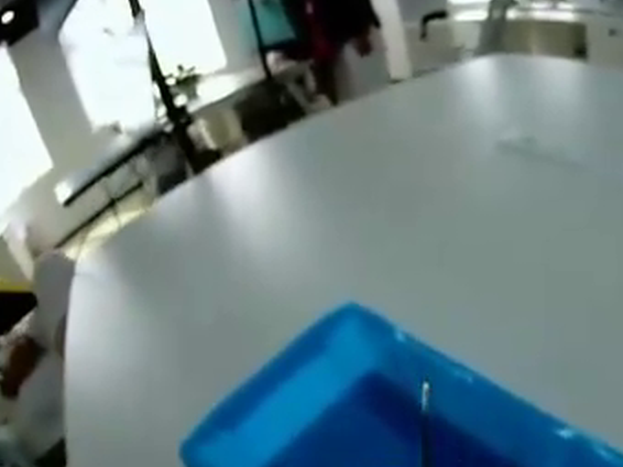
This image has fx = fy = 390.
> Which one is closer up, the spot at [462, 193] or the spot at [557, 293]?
spot at [557, 293]
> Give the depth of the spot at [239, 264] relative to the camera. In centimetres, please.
40.1
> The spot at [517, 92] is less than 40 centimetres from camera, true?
Nope
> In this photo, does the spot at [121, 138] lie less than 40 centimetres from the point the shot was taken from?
Nope
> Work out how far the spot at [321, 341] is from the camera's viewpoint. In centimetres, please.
20.1
